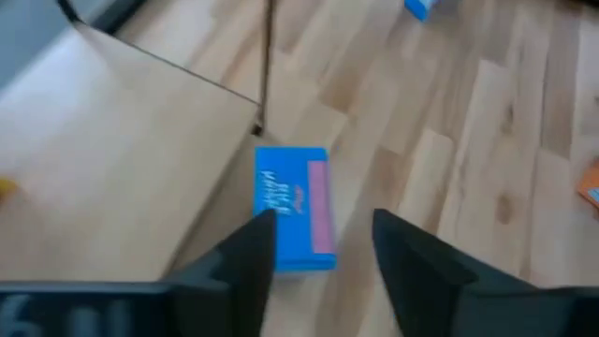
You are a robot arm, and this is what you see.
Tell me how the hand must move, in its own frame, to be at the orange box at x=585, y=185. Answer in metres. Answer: 0.313 right, 0.077 down, 0.221 forward
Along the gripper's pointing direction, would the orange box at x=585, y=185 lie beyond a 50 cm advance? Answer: no
